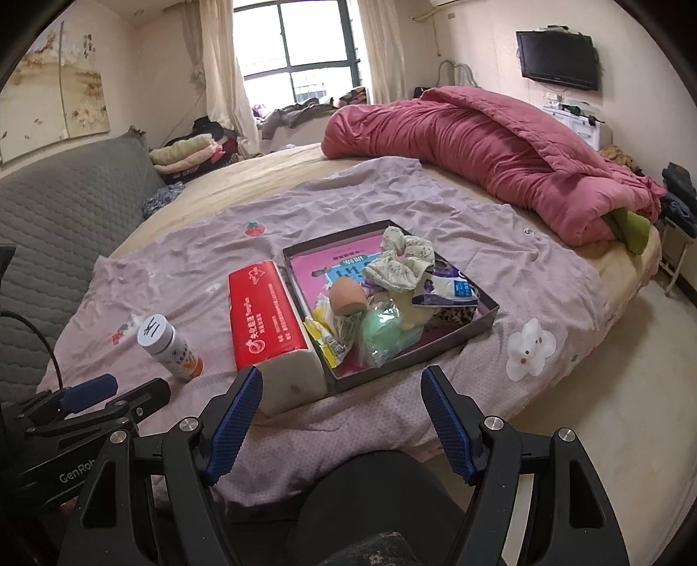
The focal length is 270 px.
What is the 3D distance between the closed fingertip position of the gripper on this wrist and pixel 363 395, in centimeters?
16.5

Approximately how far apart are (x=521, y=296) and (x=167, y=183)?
2238mm

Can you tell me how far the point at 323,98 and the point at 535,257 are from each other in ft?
11.10

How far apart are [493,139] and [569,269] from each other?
44.9cm

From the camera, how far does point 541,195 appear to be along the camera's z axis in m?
0.45

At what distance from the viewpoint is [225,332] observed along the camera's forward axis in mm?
388

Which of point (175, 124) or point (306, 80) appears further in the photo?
point (306, 80)

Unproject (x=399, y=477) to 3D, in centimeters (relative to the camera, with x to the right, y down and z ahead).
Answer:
(5.4, 17.3, 21.4)

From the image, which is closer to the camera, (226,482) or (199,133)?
(226,482)

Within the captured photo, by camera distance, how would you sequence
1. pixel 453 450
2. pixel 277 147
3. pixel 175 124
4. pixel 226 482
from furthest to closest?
pixel 277 147
pixel 175 124
pixel 226 482
pixel 453 450

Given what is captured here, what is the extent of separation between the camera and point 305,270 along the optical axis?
0.47 metres

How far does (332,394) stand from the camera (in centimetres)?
28.0

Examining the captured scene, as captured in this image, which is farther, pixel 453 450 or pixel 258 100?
pixel 258 100

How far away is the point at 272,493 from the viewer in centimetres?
23.5

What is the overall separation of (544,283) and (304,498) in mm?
466

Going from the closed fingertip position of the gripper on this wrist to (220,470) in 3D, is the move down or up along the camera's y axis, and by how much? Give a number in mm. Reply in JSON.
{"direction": "down", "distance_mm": 20}

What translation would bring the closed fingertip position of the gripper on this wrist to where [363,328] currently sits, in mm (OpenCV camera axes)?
(19, -4, 151)

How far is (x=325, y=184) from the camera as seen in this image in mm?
800

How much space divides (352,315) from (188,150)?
203.6 cm

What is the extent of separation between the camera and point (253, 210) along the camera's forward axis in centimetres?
74.3

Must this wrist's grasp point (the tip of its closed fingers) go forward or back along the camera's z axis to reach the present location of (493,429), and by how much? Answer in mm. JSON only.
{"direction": "back", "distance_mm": 57}

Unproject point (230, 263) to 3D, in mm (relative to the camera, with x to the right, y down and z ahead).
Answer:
(-247, -76, 548)

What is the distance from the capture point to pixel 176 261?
0.61m

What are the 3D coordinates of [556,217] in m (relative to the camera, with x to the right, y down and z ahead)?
(0.463, -0.177, 0.432)

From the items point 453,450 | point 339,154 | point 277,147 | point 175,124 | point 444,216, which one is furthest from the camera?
point 277,147

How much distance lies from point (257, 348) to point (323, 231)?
0.40m

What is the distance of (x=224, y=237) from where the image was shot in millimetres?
640
